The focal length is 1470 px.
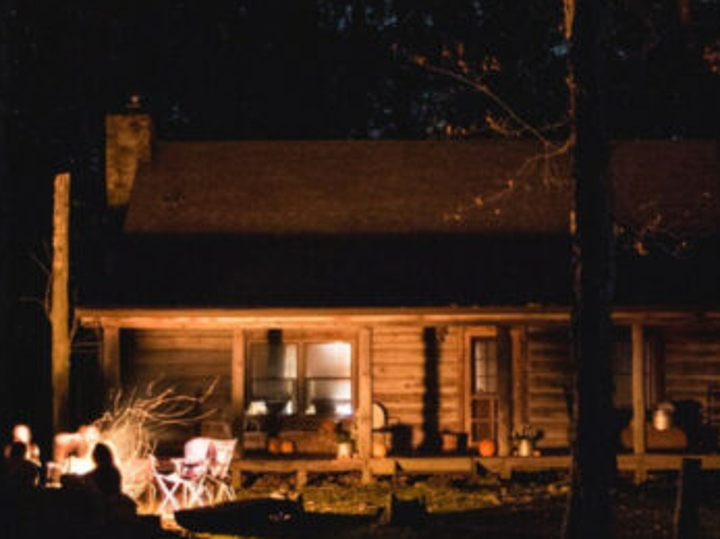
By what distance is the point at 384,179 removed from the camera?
25613 mm

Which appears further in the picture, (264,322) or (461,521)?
(264,322)

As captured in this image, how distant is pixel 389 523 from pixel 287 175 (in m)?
10.1

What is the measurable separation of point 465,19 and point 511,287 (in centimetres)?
1472

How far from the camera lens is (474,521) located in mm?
17409

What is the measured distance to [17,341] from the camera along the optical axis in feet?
111

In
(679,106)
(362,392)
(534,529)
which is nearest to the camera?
(534,529)

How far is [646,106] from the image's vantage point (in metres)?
34.4

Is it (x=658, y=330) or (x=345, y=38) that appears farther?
(x=345, y=38)

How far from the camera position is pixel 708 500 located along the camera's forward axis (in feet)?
62.1

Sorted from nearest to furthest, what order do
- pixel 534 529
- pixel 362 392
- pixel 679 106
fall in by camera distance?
pixel 534 529, pixel 362 392, pixel 679 106

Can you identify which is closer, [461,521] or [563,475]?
[461,521]

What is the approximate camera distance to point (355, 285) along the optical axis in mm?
22753

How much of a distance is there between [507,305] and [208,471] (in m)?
5.37

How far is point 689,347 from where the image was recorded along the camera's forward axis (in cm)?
2379

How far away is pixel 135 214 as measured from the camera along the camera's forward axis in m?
25.1

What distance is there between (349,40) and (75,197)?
7680 millimetres

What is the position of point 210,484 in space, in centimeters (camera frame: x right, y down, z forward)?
(-199, 287, 1975)

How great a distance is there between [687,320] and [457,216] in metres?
3.95

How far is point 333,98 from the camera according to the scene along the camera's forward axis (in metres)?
36.5

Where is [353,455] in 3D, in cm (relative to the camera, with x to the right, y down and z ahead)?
(-9, 285, 2260)

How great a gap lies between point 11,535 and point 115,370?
1112cm

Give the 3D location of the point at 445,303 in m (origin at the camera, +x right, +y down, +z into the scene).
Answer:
(1.27, 0.51, 21.93)
